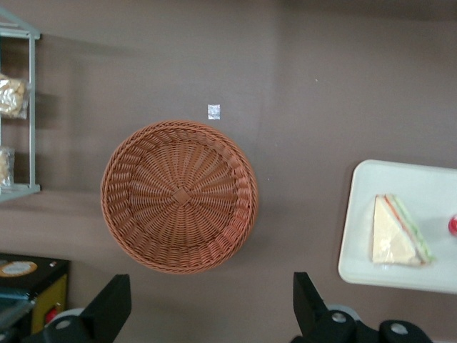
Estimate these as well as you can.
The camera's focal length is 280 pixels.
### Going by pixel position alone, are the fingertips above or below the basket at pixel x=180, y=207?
below

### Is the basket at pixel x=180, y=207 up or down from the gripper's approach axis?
down

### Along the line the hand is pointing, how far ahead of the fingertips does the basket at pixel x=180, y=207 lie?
around 0.395 m

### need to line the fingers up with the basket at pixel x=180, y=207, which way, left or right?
left

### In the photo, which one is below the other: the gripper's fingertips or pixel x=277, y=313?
pixel x=277, y=313

